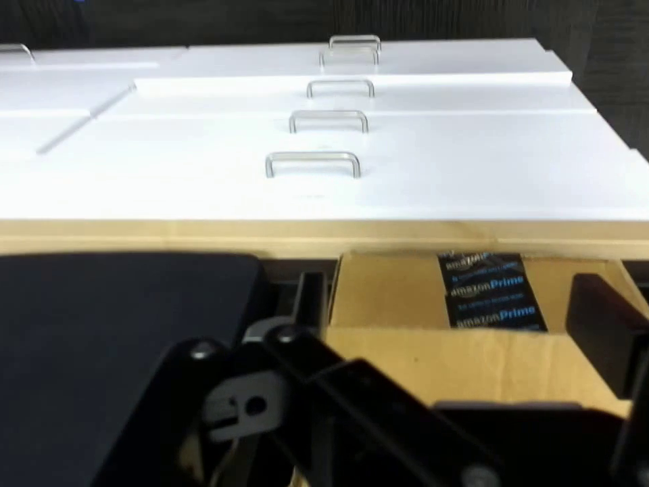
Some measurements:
Which is the more distant of the spot at pixel (382, 358) and the spot at pixel (108, 88)?
Answer: spot at pixel (108, 88)
From the camera's viewpoint, is the spot at pixel (15, 123) closer in than the spot at pixel (178, 67)?
Answer: yes
How far back from the lens is the spot at pixel (508, 350), in m? Number only.
Answer: 0.298
Please report the distance between the lens and the spot at pixel (588, 118). Measure in m. Number only.
Answer: 0.682
Give me the range from the camera to the spot at pixel (612, 55). Measure in m. Number only.
Answer: 1.149
In the actual world, the spot at pixel (508, 350) is how far from the spot at pixel (108, 88), in m? Number only.
Answer: 0.897
Find the real distance, not the image one, between the spot at pixel (588, 118) and the spot at pixel (178, 67). Measure in m. Number only.
Answer: 0.769
